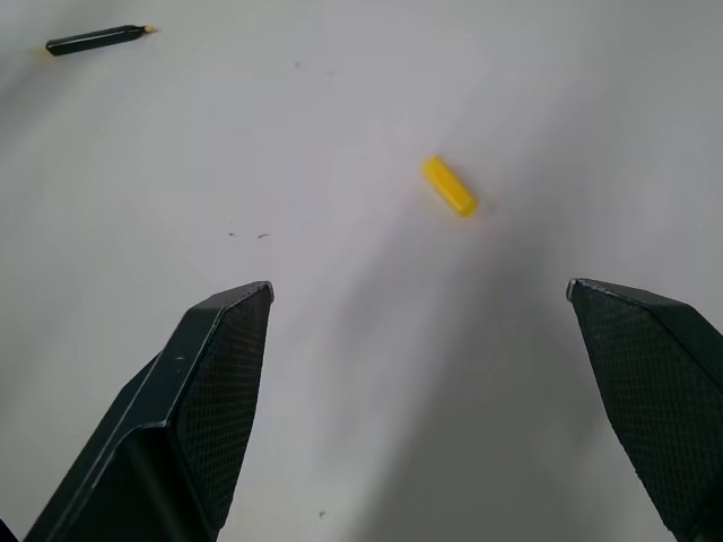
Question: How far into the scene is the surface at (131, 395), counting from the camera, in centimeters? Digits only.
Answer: 6.2

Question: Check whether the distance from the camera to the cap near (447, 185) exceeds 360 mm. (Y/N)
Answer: N

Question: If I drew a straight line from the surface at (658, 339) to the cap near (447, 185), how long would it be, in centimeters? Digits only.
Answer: 14.4

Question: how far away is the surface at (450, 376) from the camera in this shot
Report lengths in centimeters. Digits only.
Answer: 17.3

